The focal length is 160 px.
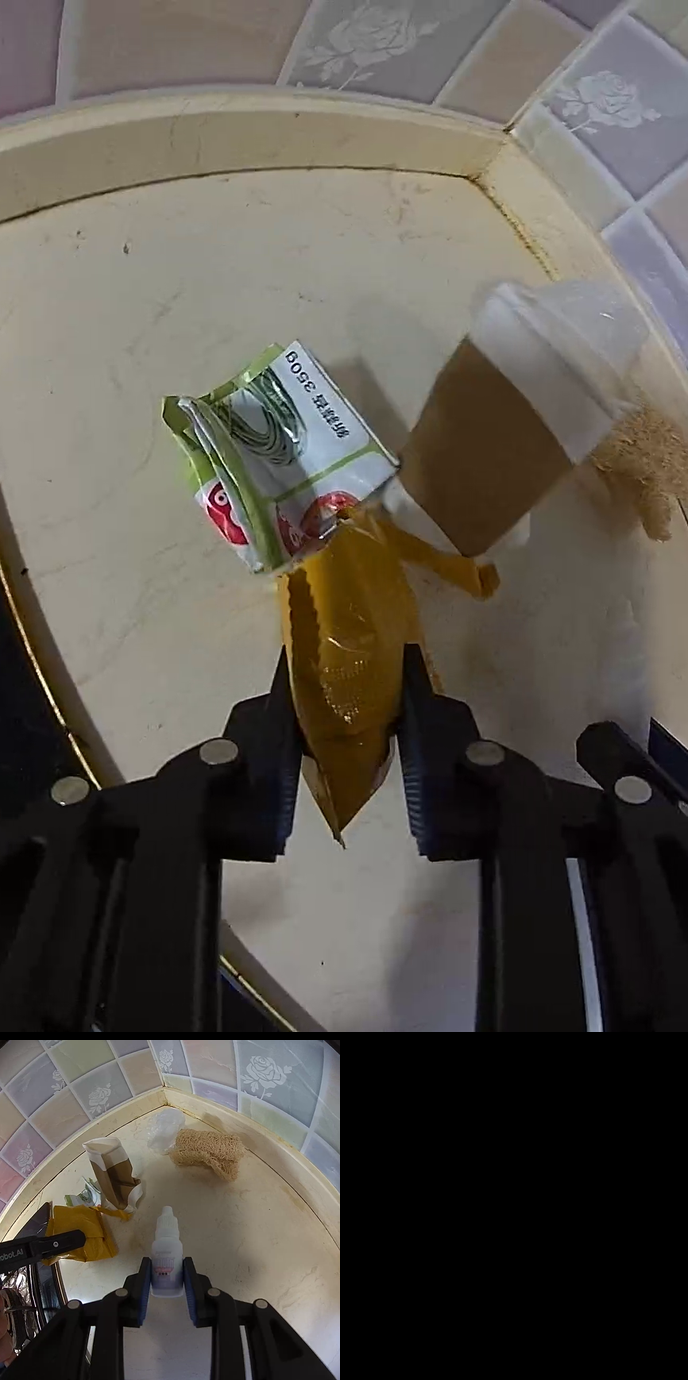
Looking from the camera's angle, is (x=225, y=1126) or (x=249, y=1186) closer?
(x=249, y=1186)

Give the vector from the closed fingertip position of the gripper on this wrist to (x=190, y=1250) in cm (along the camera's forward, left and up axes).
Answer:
(2.5, -2.2, 0.5)

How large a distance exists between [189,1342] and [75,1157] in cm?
36.9

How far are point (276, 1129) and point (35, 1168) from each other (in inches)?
16.81

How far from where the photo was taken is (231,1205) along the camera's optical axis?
163 mm

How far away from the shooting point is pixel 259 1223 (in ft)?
0.479

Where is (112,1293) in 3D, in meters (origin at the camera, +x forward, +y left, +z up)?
(0.072, 0.031, -0.044)

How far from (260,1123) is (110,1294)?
0.732ft

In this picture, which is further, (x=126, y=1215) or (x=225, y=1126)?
(x=225, y=1126)

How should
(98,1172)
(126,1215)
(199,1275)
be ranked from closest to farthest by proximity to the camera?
(199,1275), (98,1172), (126,1215)

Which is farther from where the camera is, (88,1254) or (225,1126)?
(225,1126)

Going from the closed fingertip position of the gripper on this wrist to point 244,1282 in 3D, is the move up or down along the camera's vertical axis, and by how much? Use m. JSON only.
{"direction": "down", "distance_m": 0.022}

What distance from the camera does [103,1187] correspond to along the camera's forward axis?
163mm

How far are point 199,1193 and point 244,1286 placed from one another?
11.0 cm

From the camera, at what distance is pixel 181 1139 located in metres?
0.170

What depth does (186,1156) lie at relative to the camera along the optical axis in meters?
0.168

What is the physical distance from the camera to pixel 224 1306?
63 mm

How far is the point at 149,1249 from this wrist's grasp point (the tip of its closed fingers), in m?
0.041

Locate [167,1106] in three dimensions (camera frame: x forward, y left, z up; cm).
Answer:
(29.6, 0.4, 22.7)

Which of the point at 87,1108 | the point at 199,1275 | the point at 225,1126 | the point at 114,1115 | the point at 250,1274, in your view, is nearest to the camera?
the point at 199,1275

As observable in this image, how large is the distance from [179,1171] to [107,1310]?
17.4 cm

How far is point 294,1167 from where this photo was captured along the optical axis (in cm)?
13.5

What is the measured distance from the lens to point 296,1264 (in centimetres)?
11.6

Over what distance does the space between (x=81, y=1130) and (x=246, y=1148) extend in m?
0.299

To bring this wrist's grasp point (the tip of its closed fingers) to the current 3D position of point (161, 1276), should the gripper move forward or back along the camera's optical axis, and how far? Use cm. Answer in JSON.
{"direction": "back", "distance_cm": 2.3}

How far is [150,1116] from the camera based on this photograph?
0.943 ft

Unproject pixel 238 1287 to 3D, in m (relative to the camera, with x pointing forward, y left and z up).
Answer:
(0.124, -0.063, -0.070)
